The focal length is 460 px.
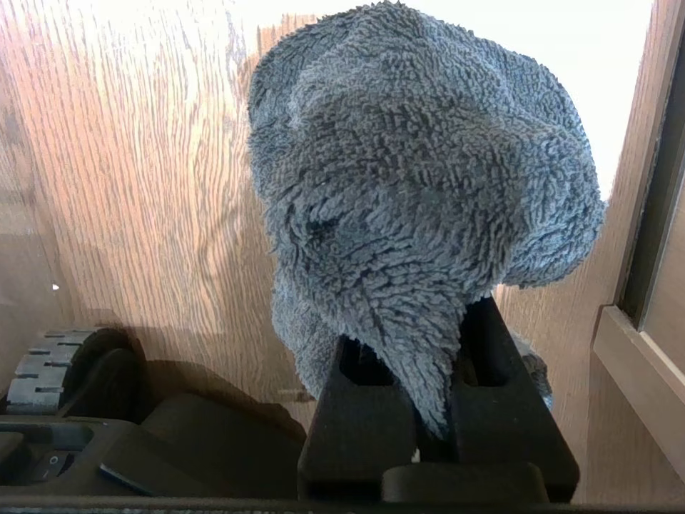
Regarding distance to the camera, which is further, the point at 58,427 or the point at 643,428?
the point at 643,428

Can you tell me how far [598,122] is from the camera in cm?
42.2

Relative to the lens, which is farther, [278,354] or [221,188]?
[278,354]

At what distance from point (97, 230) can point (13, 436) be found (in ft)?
0.703

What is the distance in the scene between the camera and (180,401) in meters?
0.515

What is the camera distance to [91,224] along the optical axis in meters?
0.496

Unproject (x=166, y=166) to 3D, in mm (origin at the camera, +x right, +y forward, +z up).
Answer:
(-176, 465, 90)

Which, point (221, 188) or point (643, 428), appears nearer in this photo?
point (221, 188)

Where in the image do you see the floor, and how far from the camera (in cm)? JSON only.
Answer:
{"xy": [131, 178], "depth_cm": 47.2}

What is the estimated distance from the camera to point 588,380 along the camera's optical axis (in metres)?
0.549

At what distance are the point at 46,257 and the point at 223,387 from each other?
0.246 metres

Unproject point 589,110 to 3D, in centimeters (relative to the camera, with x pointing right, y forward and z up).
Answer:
(23.4, 41.8, 14.0)

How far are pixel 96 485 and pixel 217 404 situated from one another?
20.3cm

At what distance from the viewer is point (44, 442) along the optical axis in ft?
1.237

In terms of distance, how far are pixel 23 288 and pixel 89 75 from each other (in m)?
0.261

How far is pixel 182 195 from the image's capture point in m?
0.475

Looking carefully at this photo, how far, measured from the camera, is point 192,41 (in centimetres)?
41.6

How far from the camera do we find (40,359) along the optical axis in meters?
0.447

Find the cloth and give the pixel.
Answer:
(408, 170)
